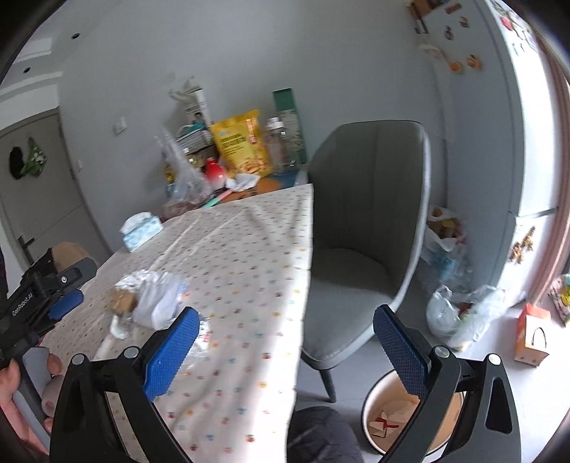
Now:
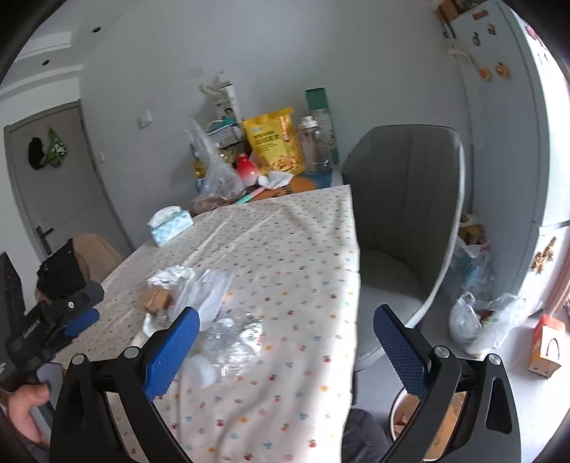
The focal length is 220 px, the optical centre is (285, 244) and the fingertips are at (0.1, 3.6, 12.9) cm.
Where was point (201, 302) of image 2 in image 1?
[156, 303]
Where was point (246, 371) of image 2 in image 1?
[194, 367]
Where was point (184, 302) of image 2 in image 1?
[145, 303]
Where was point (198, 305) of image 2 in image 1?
[154, 306]
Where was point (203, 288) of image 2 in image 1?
[160, 289]
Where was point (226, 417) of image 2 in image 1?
[176, 409]
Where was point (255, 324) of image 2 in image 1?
[202, 322]
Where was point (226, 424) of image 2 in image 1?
[176, 416]
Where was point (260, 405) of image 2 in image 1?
[204, 398]
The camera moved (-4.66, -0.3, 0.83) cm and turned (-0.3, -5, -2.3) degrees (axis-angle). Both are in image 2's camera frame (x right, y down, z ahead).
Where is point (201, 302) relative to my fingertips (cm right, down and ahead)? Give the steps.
In image 1: (156, 303)
Lens distortion: too large to triangulate
Estimated depth ≈ 26.4 cm
Right of the camera ≈ -10.9 cm
Down from the camera ≈ 7.5 cm
Offset = (right, down, depth) - fingertips = (-10.9, 7.5, 26.4) - (0.1, 3.6, 12.9) = (-11.0, 3.9, 13.5) cm
If I closed now, would that point be between the fingertips? no
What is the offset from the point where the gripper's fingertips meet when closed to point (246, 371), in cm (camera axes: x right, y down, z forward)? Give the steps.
In image 1: (194, 367)
Lens distortion: too large to triangulate
Estimated depth ≈ 20.0 cm
Right of the camera ≈ -4.0 cm
Down from the camera ≈ 13.4 cm
Offset = (right, down, depth) - fingertips = (-4.0, 13.4, 20.0) - (0.1, 3.6, 12.9) = (-4.1, 9.8, 7.1) cm
If I closed now, would that point be between the fingertips? no
